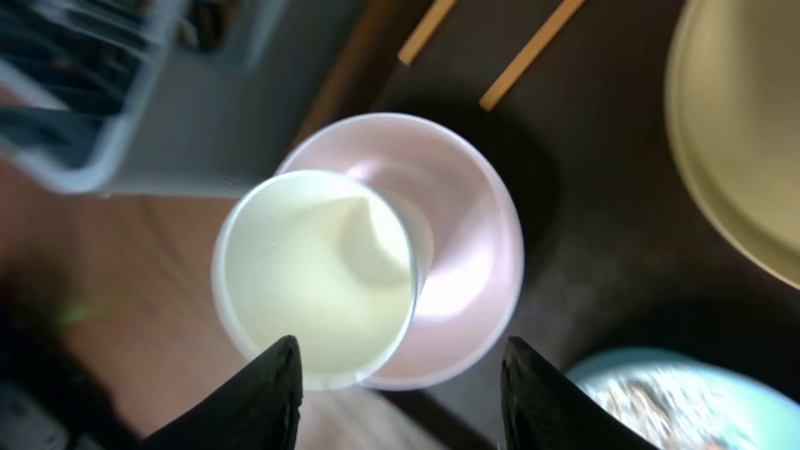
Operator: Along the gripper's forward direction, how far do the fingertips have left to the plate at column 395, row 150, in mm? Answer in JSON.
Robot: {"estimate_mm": 114}
